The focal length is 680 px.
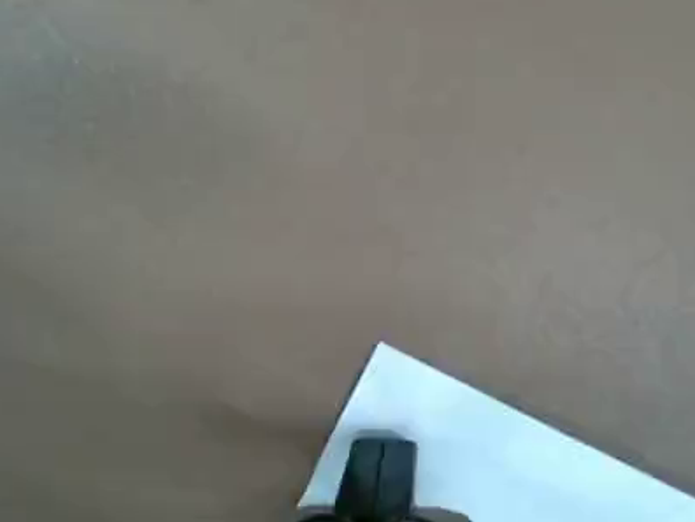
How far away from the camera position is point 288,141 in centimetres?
15.2

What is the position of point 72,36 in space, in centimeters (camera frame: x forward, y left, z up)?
(14.8, 5.7, 4.7)

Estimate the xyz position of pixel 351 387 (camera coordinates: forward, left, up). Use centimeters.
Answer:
(15.6, -0.1, -2.9)

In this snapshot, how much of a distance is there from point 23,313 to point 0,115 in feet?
0.136

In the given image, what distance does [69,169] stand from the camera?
5.89 inches

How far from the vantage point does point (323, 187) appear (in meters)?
0.153

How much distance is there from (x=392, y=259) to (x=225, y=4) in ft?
0.216

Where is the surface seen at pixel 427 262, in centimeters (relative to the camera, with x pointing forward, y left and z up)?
(15.5, -1.9, 0.0)

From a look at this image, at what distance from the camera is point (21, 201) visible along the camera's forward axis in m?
0.149

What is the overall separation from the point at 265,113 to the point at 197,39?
0.069ft

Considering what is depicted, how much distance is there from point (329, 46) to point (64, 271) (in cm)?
7.4

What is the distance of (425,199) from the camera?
154 millimetres

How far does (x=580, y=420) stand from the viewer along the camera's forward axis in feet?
0.523

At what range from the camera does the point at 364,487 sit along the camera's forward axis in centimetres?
12.7

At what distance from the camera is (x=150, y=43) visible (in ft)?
0.489

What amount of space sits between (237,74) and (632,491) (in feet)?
0.441

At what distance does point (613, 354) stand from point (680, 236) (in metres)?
0.033

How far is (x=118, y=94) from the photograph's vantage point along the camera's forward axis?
149 millimetres
